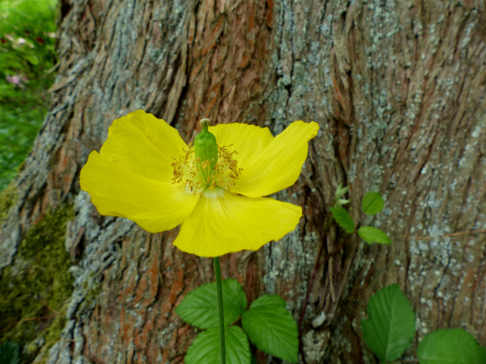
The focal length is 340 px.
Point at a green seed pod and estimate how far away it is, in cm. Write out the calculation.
Location: (206, 145)
Edges: (203, 119), (209, 170)
Size in the image = √((209 − 203)² + (170 − 119)²) = 51 px
Real size ≈ 1.5 cm
Distance from the camera = focal length × real size / size in the image = 340 × 1.5 / 51 = 10.0 cm
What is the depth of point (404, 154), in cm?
15.2
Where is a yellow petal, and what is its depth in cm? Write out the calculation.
Location: (235, 223)
Edges: (179, 233), (301, 212)
Size in the image = √((301 − 179)² + (233 − 212)²) = 124 px
Real size ≈ 3.2 cm
Distance from the camera = focal length × real size / size in the image = 340 × 3.2 / 124 = 8.8 cm
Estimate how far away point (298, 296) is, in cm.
14.2
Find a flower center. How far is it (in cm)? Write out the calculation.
Location: (204, 171)
Edges: (172, 173), (241, 168)
Size in the image = √((241 − 172)² + (173 − 168)²) = 69 px
Real size ≈ 2.2 cm
Distance from the camera = focal length × real size / size in the image = 340 × 2.2 / 69 = 10.8 cm
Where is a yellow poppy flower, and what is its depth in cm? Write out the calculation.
Location: (196, 195)
Edges: (82, 172), (292, 184)
Size in the image = √((292 − 82)² + (184 − 172)²) = 210 px
Real size ≈ 6.2 cm
Distance from the camera = focal length × real size / size in the image = 340 × 6.2 / 210 = 10.0 cm
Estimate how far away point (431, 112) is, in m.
0.15
